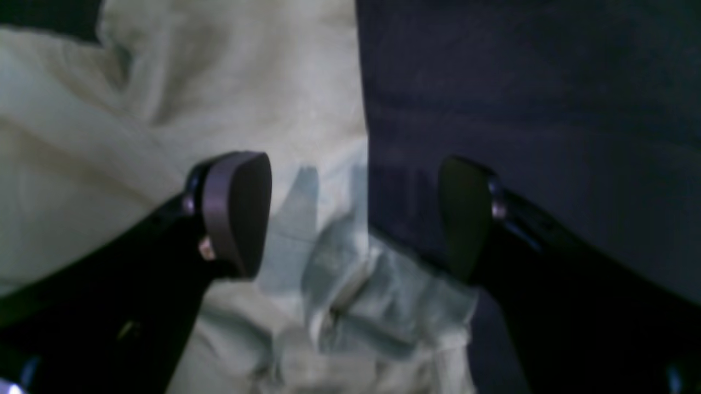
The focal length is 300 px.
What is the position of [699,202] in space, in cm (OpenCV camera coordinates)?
(24.3, 0.3, 20.5)

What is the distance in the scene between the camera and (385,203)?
217 mm

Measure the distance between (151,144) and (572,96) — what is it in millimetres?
288

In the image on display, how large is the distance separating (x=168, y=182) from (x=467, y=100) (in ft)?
0.72

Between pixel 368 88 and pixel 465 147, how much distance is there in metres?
0.08

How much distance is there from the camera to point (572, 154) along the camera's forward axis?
0.20 metres

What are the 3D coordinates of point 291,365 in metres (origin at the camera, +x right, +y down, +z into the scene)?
(-0.050, 0.139, 0.248)

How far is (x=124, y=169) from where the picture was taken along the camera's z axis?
21.9 centimetres

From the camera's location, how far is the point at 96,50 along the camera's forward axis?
0.20 metres

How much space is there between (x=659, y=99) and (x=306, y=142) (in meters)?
0.23

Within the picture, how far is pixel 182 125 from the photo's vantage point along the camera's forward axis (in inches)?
8.21

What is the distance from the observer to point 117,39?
0.20 meters

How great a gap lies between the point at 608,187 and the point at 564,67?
88mm

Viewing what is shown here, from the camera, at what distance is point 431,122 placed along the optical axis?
0.665 ft

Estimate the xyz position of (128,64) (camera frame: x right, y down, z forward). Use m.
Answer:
(-0.150, -0.090, 0.200)

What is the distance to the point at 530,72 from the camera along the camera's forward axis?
19.3 centimetres

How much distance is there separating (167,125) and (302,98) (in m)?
0.10

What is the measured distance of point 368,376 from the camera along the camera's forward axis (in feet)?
0.82
